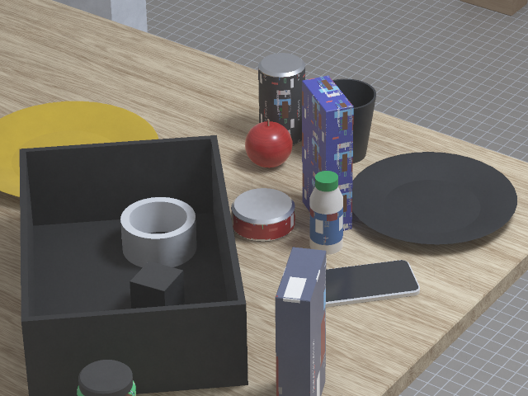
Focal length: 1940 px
**Question:** Identify the one closer to the camera: the spot at pixel (101,139) or the spot at pixel (510,152).
**Answer:** the spot at pixel (101,139)

**Question:** So how far away from us is the spot at pixel (79,235) in this picture? A rough figure will do.
**Answer:** around 8 feet

**Question:** Along the viewing direction, how far away is the can at (263,214)? A rough figure will do.
**Answer:** around 8 feet

